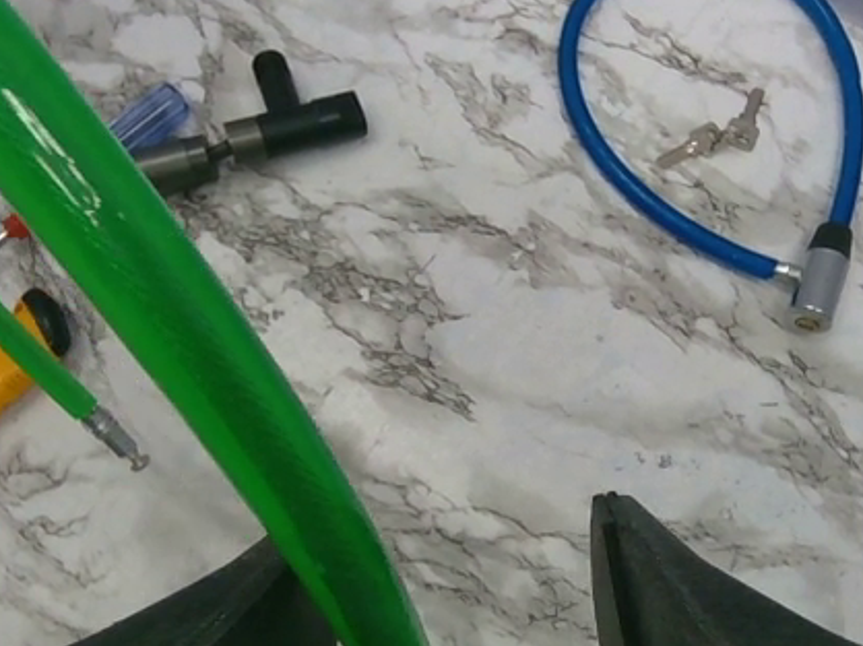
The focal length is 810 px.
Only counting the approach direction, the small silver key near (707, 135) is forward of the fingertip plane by 34.1 centimetres.
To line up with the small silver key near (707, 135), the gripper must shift right.
